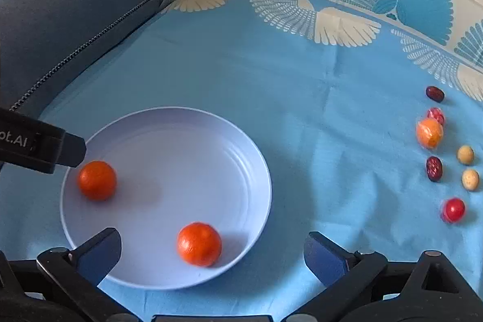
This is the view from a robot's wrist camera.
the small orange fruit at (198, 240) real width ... 1.4 inches
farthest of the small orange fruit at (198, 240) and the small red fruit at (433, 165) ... the small red fruit
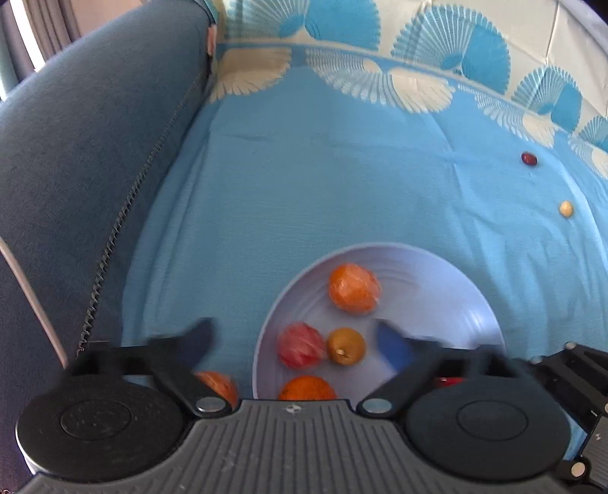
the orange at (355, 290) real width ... 1.5 inches
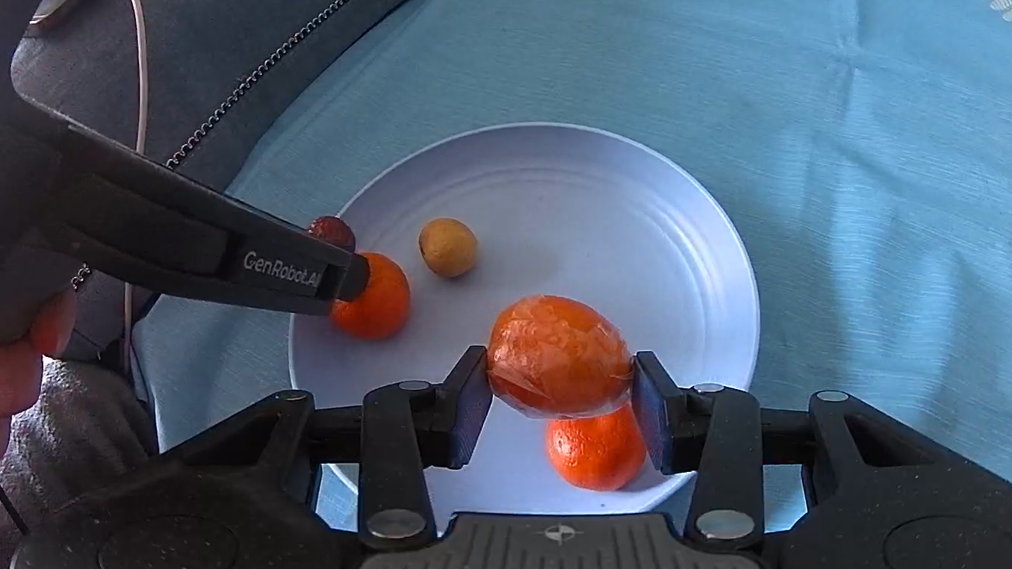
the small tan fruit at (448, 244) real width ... 1.0 inches
